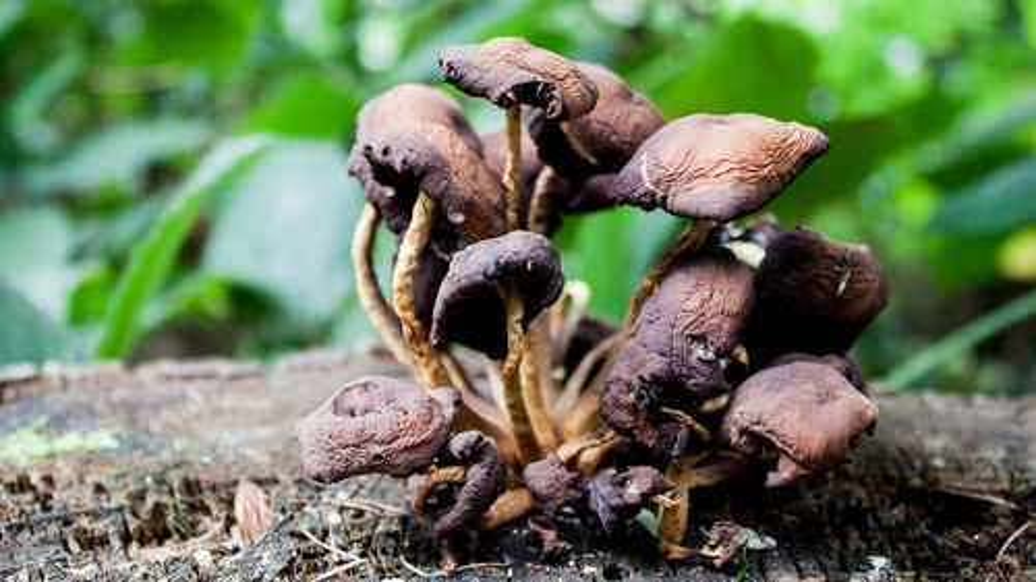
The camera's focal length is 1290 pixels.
the mushroom stem near x=421, y=336 z-depth ... 9.7 in
the point at x=1024, y=187 z-depth ... 17.8 in
the small mushroom near x=502, y=315 z-depth ... 9.1 in
the leaf near x=170, y=241 z-depth ... 16.2 in
the mushroom near x=392, y=197 z-depth ... 9.6 in
the mushroom cap near x=717, y=164 z-depth ... 8.6 in
